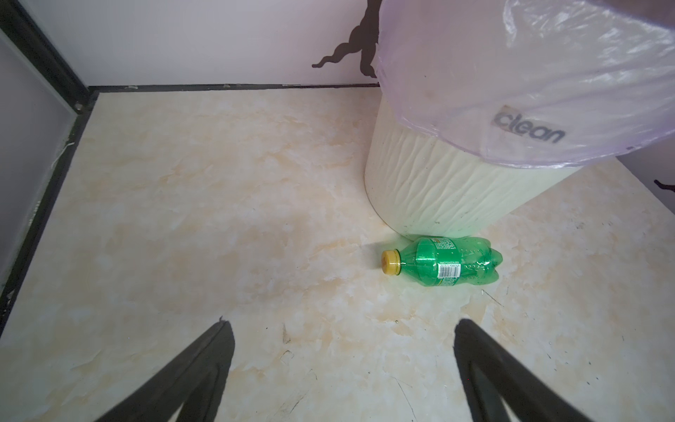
If the green bottle at (444, 261) is the target, which direction of camera turn would worsen the aim, left or right?
[A] right
[B] left
Answer: B
If this picture were projected onto a screen, which side would the green bottle at (444, 261) be on for the audience in front: right or left?
[A] right
[B] left
Answer: A
